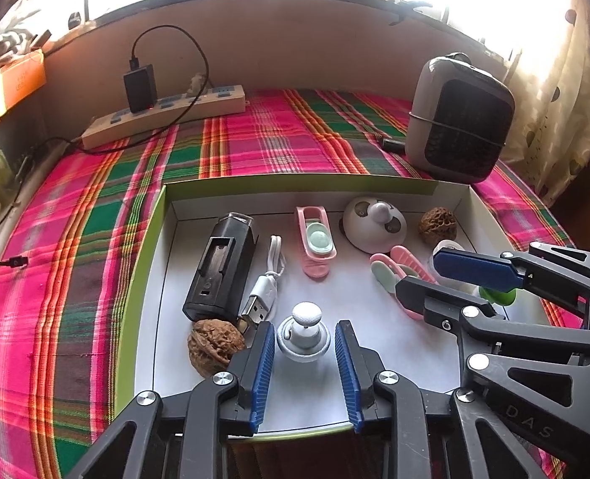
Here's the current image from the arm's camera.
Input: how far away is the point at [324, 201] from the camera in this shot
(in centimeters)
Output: 18.3 cm
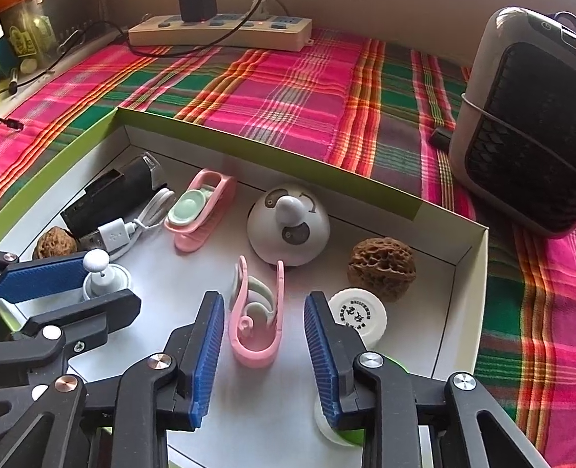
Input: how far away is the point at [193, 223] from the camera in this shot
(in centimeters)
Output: 14.6 cm
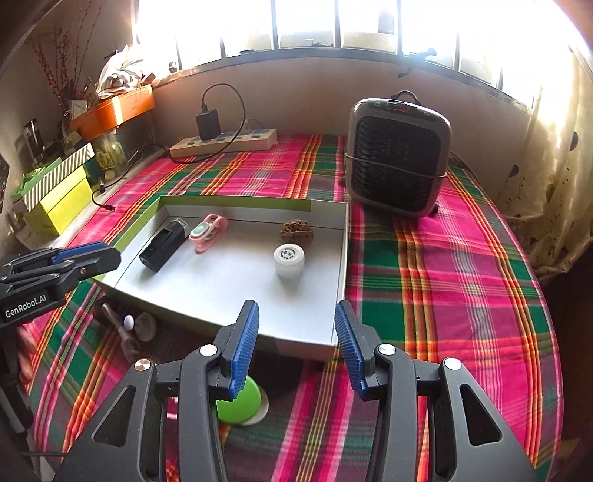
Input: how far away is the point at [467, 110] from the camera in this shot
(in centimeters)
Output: 34.2 cm
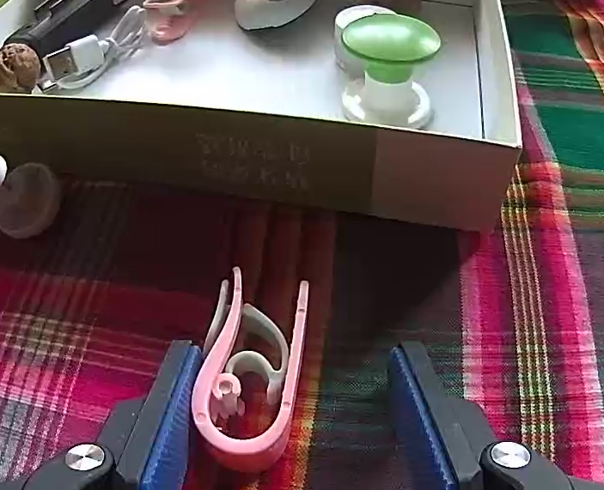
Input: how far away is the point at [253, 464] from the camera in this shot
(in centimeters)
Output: 10.9 cm
